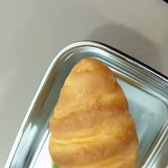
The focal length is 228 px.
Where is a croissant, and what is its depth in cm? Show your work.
Position in the image: (93, 145)
Endpoints: (48, 149), (137, 154)
Apparent span = sqrt((137 - 48)**2 + (154 - 149)**2) = 89 px
Actual span ~ 5.0 cm
Depth = focal length * actual span / apparent span = 228 * 5.0 / 89 = 12.8 cm
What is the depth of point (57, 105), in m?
0.13
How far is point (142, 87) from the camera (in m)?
0.21
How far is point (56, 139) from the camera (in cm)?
12.6
